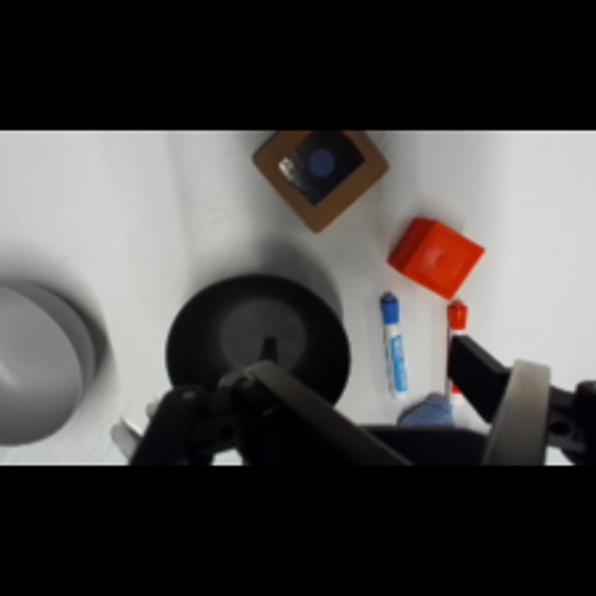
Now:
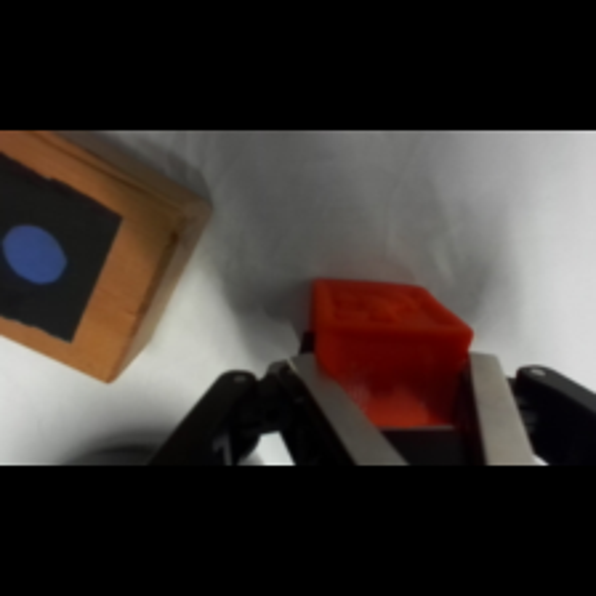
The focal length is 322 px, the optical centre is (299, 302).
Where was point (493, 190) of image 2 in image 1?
[492, 205]
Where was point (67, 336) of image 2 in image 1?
[313, 204]
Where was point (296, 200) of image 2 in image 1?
[413, 182]
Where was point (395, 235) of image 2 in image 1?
[448, 211]
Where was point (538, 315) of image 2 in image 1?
[496, 268]
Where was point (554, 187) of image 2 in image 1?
[516, 212]
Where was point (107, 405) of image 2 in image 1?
[277, 257]
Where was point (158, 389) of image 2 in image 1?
[308, 255]
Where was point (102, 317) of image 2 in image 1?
[332, 200]
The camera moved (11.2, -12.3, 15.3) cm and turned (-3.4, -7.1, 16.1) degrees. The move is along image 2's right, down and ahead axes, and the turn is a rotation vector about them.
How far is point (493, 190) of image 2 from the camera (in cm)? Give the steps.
Match in image 1: (492, 205)
Lens distortion: small
Without the rotation = (492, 205) rotated by (3.4, 7.1, -16.1) degrees = (514, 113)
Parallax in y = 113 - 190 = -77 px
Pixels from centre = 113 - 302 = -189 px
Depth = (focal length * move down - pixels from centre * move ahead) / parallax = (322 * (-12.3) - (-189) * 15.3) / (-77) = (-3960.6 - (-2891.7)) / (-77) = -1068.9 / (-77) = 13.9 cm
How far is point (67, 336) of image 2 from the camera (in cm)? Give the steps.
Match in image 1: (313, 204)
Lens distortion: small
Without the rotation = (313, 204) rotated by (3.4, 7.1, -16.1) degrees = (322, 176)
Parallax in x = 322 - 67 = 255 px
Pixels from centre = 322 - 299 = 23 px
Depth = (focal length * move right - pixels from centre * move ahead) / parallax = (322 * 11.2 - 23 * 15.3) / 255 = (3606.4 - 351.9) / 255 = 3254.5 / 255 = 12.8 cm
